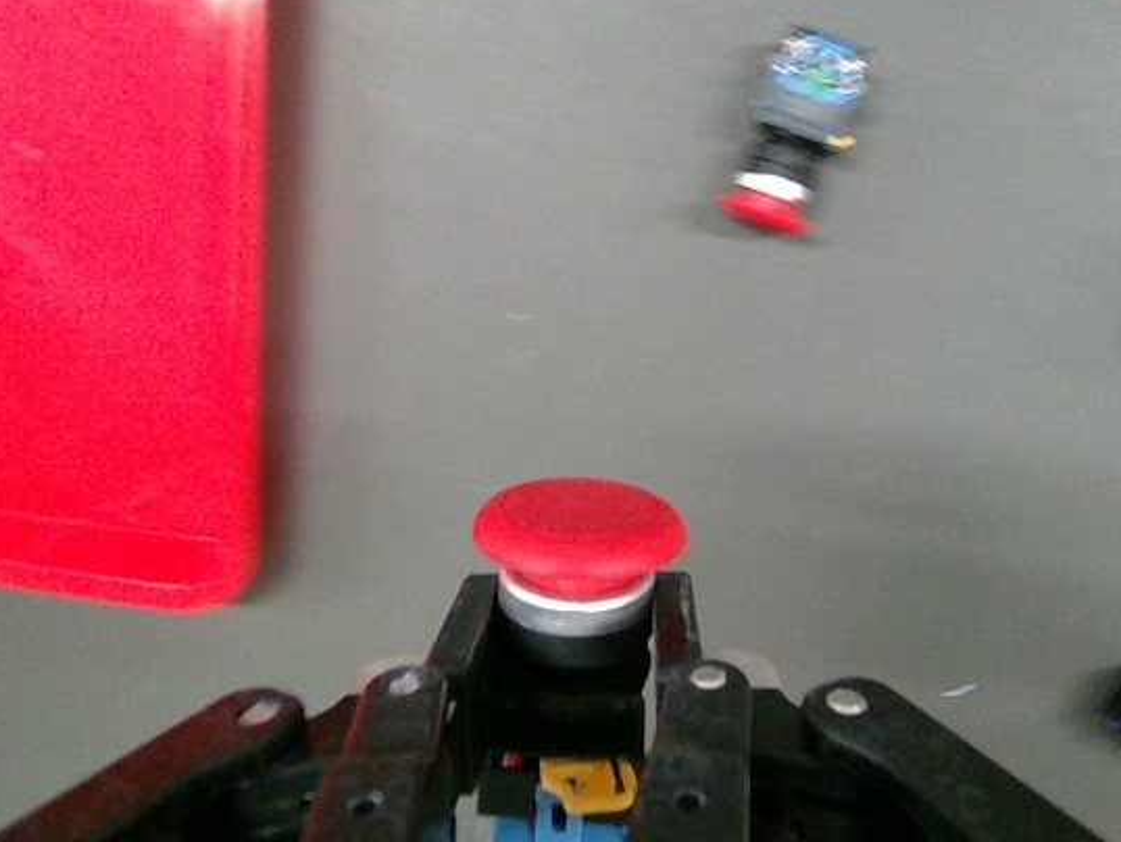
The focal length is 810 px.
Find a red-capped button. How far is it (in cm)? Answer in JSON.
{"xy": [574, 538], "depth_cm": 13.9}
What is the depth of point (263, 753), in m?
0.103
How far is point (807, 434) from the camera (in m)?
0.377
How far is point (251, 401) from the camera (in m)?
0.366
